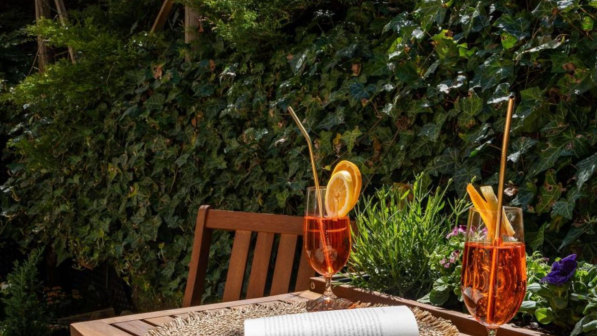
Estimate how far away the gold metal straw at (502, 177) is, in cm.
128.1
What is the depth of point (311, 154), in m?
1.700
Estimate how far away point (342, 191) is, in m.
1.696
